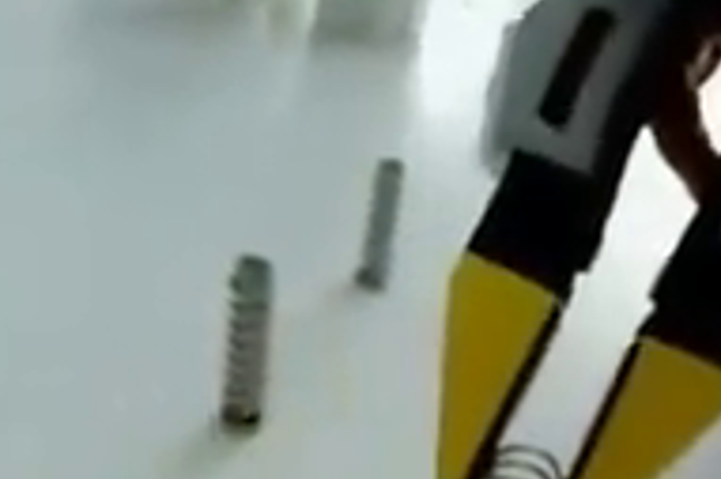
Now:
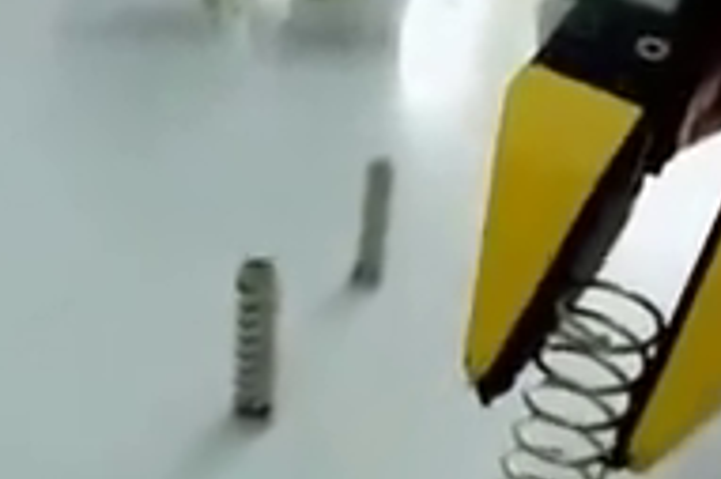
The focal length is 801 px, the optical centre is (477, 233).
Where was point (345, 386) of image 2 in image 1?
[338, 395]
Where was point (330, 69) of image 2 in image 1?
[347, 64]
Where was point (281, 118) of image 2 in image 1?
[293, 113]
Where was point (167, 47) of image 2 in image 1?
[183, 36]
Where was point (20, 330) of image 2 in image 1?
[6, 319]
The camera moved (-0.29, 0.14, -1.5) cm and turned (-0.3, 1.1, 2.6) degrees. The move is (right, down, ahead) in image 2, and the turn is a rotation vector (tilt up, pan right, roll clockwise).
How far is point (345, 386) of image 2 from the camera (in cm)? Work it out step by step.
Same point in image 1: (338, 395)
Lens distortion: small
Without the rotation = (338, 395) rotated by (0.3, -1.1, -2.6) degrees = (330, 398)
Parallax in x = 330 - 345 = -15 px
Pixels from centre = 330 - 477 = -147 px
Depth = (focal length · move right - pixels from centre · move ahead) / parallax = (801 · (-0.29) - (-147) · (-1.5)) / (-15) = (-232.29 - 220.5) / (-15) = -452.79 / (-15) = 30.2 cm
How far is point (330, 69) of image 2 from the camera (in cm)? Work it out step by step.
Same point in image 1: (347, 64)
Lens distortion: small
Without the rotation = (347, 64) rotated by (0.3, -1.1, -2.6) degrees = (323, 65)
Parallax in x = 323 - 330 = -7 px, too small to triangulate
Estimated depth ≈ 75.4 cm
